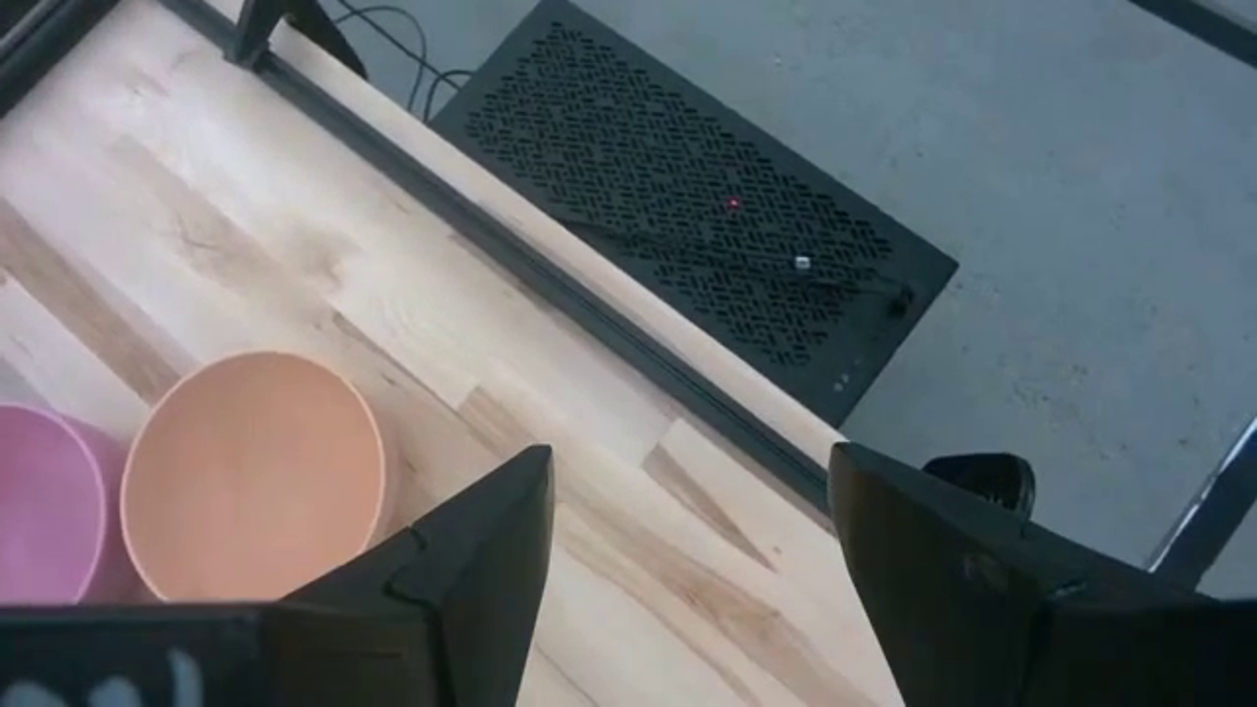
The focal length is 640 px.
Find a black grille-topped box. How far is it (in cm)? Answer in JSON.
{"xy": [735, 228], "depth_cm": 72.8}
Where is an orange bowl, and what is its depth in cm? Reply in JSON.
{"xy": [256, 480], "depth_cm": 42.0}
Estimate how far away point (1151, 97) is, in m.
1.368
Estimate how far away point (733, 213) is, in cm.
73.2
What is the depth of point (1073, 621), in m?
0.054
